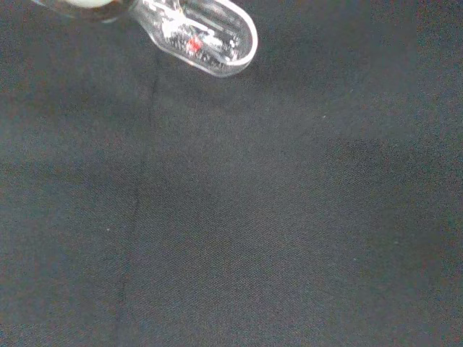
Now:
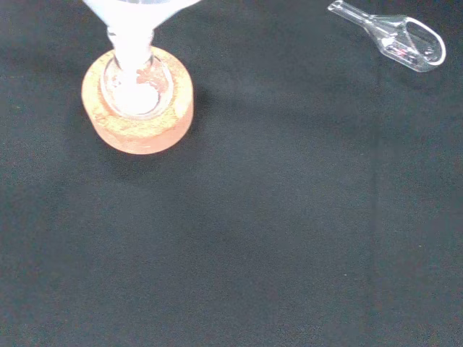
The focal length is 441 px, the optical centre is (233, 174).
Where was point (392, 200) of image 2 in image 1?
[154, 311]
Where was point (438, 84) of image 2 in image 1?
[253, 94]
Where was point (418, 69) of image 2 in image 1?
[217, 73]
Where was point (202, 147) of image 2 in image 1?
out of view
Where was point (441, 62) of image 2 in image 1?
[250, 59]
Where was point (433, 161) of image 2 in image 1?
[235, 228]
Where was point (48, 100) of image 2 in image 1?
out of view
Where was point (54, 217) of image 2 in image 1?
out of view
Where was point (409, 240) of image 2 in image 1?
out of view
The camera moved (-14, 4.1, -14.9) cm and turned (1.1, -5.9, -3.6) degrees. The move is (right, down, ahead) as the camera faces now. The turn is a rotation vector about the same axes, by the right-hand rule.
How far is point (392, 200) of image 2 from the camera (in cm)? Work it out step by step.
Match in image 1: (154, 311)
Lens distortion: small
With the camera's turn undone = (154, 311) rotated by (-1.1, 5.9, 3.6) degrees = (191, 315)
Parallax in x = 191 − 392 = -201 px
Pixels from centre = 191 − 233 = -42 px
Depth = (focal length × move right − pixels from centre × move ahead) / parallax = (441 × (-14) − (-42) × (-14.9)) / (-201) = (-6174 − 625.8) / (-201) = -6799.8 / (-201) = 33.8 cm
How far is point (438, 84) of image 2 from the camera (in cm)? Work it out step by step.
Match in image 1: (253, 94)
Lens distortion: small
With the camera's turn undone = (253, 94) rotated by (-1.1, 5.9, 3.6) degrees = (303, 105)
Parallax in x = 303 − 438 = -135 px
Pixels from centre = 303 − 233 = 70 px
Depth = (focal length × move right − pixels from centre × move ahead) / parallax = (441 × (-14) − 70 × (-14.9)) / (-135) = (-6174 − (-1043)) / (-135) = -5131 / (-135) = 38.0 cm
